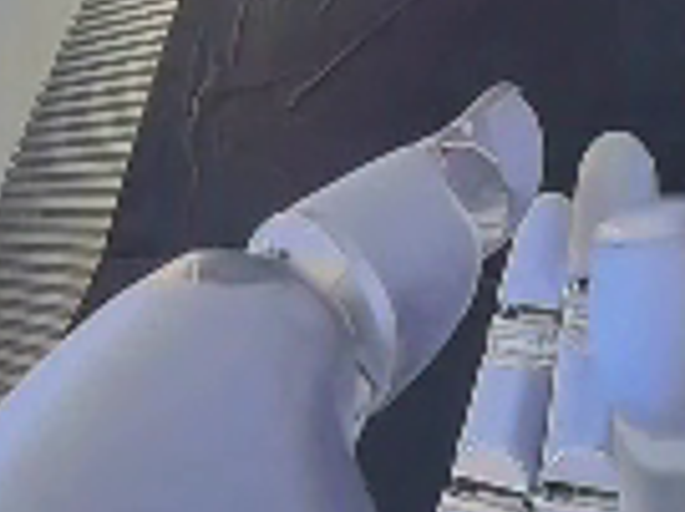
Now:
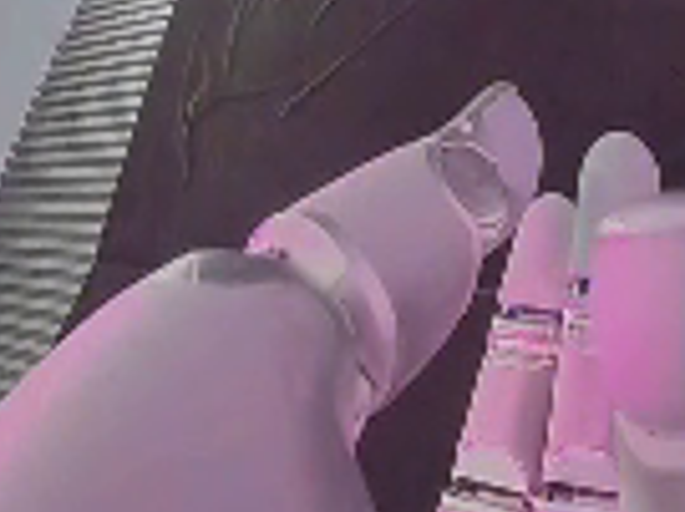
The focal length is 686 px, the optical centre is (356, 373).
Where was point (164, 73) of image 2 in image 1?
[170, 67]
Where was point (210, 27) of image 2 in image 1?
[215, 20]
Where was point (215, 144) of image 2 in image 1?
[222, 137]
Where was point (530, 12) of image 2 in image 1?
[535, 0]
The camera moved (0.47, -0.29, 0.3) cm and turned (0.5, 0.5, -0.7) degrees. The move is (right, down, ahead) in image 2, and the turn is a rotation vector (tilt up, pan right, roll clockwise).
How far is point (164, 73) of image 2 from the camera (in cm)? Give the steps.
In image 1: (170, 67)
Lens distortion: too large to triangulate
Estimated depth ≈ 123.1 cm
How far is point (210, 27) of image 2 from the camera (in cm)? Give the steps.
In image 1: (215, 20)
Lens distortion: too large to triangulate
Estimated depth ≈ 121.7 cm
